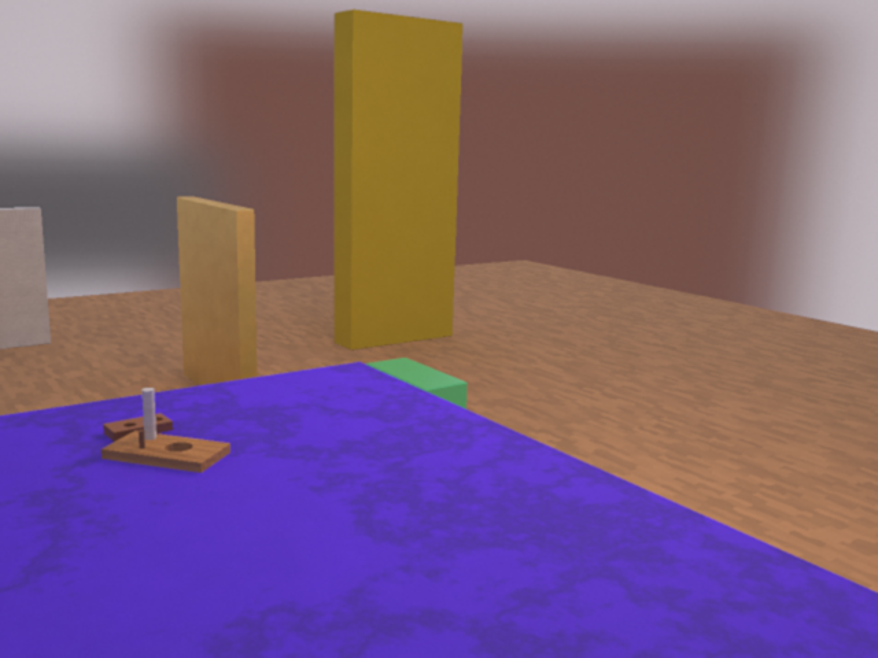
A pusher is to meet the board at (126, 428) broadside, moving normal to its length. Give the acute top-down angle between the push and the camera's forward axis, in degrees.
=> 40°
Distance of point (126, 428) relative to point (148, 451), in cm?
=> 7.6 cm
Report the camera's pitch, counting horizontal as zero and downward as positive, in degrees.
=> 13°
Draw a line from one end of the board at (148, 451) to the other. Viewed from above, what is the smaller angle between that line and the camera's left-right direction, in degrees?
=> 15°
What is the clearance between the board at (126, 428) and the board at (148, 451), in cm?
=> 0.5 cm
